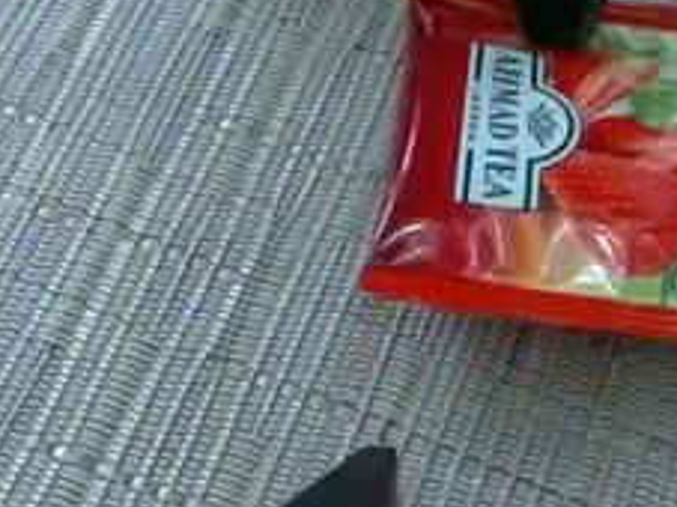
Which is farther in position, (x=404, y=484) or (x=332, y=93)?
(x=332, y=93)

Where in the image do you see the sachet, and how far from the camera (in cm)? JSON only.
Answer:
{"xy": [642, 165], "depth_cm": 14.0}

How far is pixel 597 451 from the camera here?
14.0cm

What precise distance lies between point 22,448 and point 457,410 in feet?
0.207

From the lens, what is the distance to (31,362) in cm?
14.9

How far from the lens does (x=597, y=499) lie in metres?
0.138

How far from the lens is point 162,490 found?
0.464 ft

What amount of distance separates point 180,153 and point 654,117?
7.4 centimetres

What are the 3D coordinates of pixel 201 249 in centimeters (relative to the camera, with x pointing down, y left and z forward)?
(0.0, 2.0, 15.4)

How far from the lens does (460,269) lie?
134 millimetres

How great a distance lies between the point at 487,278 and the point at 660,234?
0.026m

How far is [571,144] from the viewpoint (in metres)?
0.142

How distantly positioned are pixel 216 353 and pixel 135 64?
0.050 m

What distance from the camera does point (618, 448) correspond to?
0.140m

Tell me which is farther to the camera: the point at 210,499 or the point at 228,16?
the point at 228,16

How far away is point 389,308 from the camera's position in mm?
149

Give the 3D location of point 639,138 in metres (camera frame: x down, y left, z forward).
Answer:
(-0.017, -0.045, 0.142)
